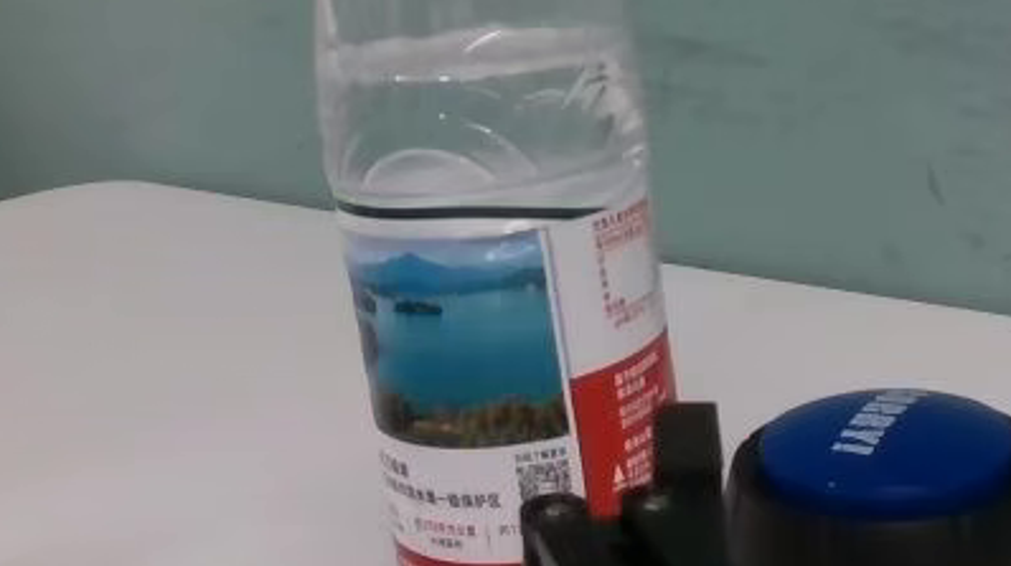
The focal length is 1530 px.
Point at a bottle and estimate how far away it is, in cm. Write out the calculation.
Pixel: (478, 77)
Edges: (344, 233), (647, 196)
Size in the image = √((647 − 344)² + (233 − 196)²) = 305 px
True size ≈ 5.8 cm
Distance from the camera = focal length × true size ÷ size in the image = 1530 × 5.8 ÷ 305 = 29.1 cm
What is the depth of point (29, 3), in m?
1.021
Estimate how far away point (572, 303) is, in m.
0.287
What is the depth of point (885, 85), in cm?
58.3
